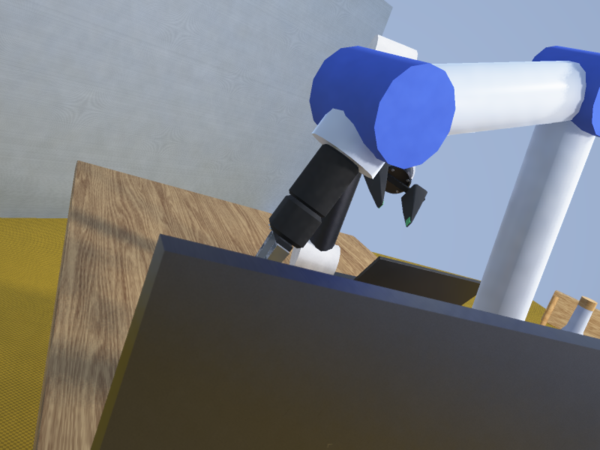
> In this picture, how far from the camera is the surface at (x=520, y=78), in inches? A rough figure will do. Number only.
28
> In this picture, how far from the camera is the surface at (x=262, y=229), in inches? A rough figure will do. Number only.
77
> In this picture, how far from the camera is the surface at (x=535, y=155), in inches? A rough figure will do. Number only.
34
